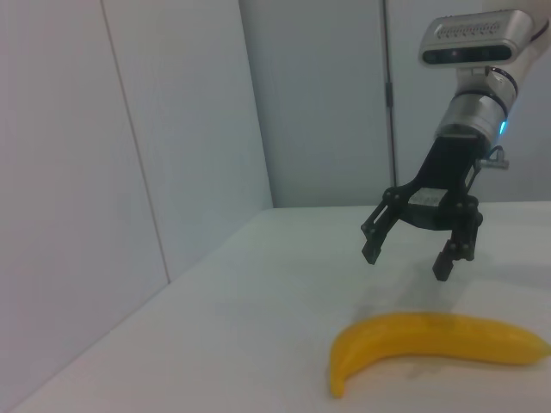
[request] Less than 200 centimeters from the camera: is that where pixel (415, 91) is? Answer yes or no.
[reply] yes
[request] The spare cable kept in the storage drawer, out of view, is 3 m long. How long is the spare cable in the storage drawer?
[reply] The spare cable is 3 m long.
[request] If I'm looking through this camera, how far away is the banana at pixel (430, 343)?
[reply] ~47.6 centimeters
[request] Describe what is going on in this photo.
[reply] A robot arm with an open black two-fingered gripper hangs over a white surface. A yellow, banana-shaped object lies in front of it near the bottom right. Plain white and grey panels stand to the left and behind.
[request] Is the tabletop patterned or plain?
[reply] The tabletop looks plain, with no pattern on it.
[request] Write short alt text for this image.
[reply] Robot gripper above a yellow banana
